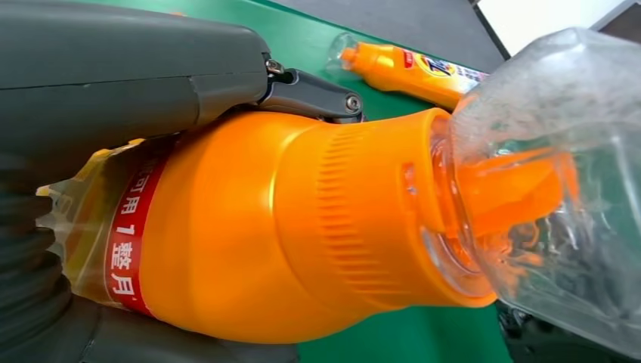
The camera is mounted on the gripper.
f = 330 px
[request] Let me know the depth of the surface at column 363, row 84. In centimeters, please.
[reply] 45.3
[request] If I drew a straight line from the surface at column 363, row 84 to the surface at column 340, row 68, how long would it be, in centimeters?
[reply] 3.9
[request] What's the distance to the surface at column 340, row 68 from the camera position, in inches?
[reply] 17.7
